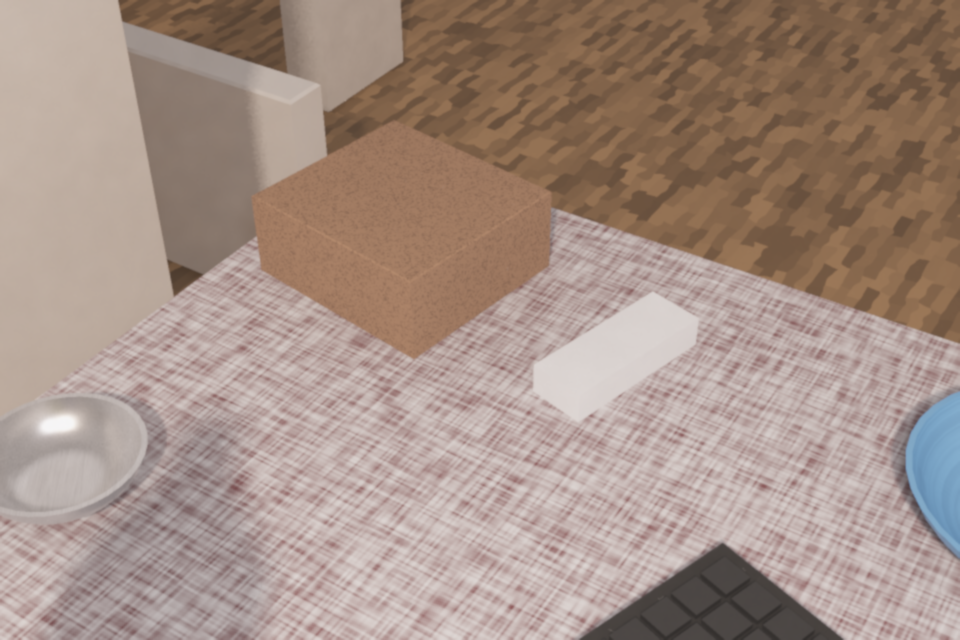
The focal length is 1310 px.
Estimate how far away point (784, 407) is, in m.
0.716
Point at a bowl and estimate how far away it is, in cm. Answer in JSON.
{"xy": [67, 456], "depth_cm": 68.4}
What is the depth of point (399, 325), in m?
0.743
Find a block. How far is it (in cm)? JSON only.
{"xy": [614, 356], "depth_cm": 72.2}
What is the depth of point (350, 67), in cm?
238.4
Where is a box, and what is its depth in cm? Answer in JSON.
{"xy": [403, 235], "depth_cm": 75.0}
